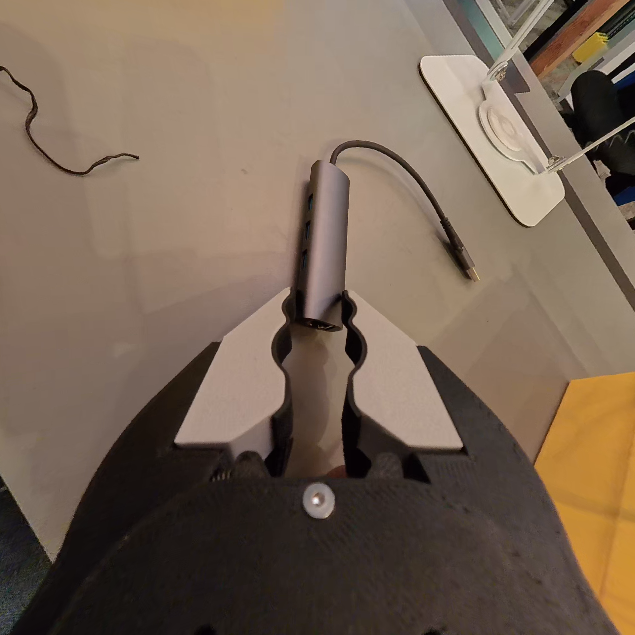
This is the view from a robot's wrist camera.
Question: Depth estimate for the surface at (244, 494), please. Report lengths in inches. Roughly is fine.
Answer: roughly 2 in

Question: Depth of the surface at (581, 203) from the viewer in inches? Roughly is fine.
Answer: roughly 15 in

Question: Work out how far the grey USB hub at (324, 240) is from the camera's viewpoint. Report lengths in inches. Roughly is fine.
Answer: roughly 6 in

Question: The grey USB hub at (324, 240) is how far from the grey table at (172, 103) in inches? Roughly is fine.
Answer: roughly 5 in

